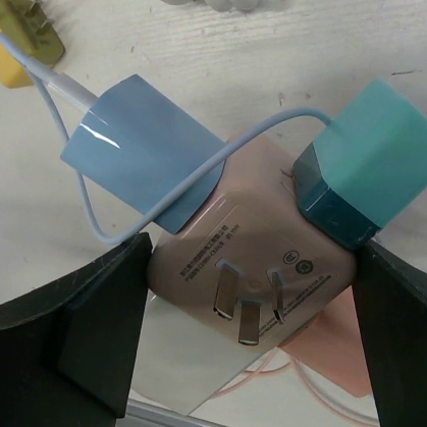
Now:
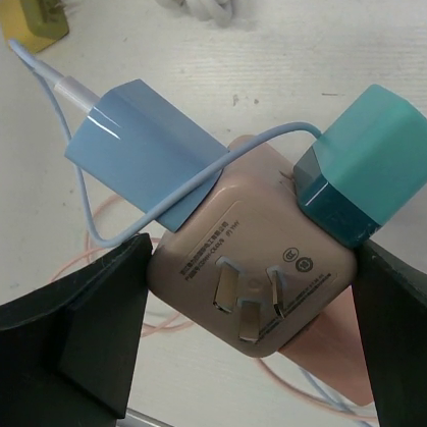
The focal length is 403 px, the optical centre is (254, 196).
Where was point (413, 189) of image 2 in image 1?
moved
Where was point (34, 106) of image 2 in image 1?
[48, 141]
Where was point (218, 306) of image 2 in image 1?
moved
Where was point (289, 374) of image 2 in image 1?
hidden
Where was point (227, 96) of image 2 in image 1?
[269, 95]
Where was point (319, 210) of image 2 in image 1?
moved
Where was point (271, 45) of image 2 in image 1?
[314, 23]
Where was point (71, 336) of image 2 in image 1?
on the gripper
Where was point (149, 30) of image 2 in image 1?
[157, 32]
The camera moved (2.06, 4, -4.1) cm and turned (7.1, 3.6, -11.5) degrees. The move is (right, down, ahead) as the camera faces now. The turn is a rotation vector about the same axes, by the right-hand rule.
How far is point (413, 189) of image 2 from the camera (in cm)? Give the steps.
Same point in image 1: it moved, so can't triangulate
Estimated depth ≈ 12.0 cm
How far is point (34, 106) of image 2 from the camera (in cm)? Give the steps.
Same point in image 1: (48, 141)
Lens distortion: small
Without the rotation = (48, 141) rotated by (-7.1, -3.6, 11.5) degrees = (29, 147)
Shift in y = 147 - 106 = 41 px
Pixels from centre = 147 - 196 = -49 px
Depth = (focal length · move down - pixels from centre · move ahead) / shift = (403 · 4 - (-49) · (-4.1)) / 41 = (1612 - 200.9) / 41 = 1411.1 / 41 = 34.4 cm
